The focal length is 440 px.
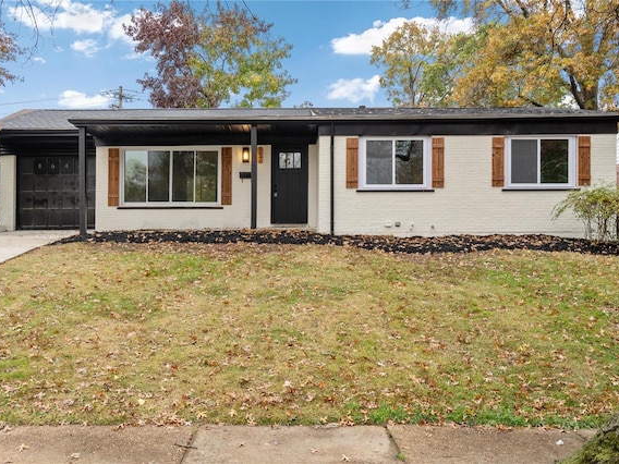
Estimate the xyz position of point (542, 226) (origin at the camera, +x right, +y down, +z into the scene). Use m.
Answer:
(5.55, -0.14, 10.58)

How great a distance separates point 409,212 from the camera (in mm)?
10693

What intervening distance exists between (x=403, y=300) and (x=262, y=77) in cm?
1932

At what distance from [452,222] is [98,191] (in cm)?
946

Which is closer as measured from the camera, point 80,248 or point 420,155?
point 80,248

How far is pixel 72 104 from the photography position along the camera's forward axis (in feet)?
71.0

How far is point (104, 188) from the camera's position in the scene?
12057 millimetres

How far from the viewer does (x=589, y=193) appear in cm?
985

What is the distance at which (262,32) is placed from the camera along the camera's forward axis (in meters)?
3.57

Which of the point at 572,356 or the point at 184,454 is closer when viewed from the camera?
the point at 184,454

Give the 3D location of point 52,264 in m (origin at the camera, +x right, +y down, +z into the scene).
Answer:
(-4.59, 0.57, 7.78)

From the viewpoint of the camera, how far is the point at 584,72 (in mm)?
16795

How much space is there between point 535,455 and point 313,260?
5366 mm

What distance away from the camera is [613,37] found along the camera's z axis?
6.16 m

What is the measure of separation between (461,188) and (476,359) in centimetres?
684

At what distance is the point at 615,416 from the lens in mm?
2415

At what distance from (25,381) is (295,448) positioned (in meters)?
2.59

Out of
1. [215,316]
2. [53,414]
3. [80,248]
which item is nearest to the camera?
[53,414]

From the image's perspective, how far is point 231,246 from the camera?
362 inches

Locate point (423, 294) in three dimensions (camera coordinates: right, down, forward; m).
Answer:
(1.67, 0.92, 6.47)

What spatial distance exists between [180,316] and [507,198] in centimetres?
836

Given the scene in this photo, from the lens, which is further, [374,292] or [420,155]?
[420,155]

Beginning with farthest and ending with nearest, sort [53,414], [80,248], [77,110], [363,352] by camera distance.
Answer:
[77,110] > [80,248] > [363,352] > [53,414]
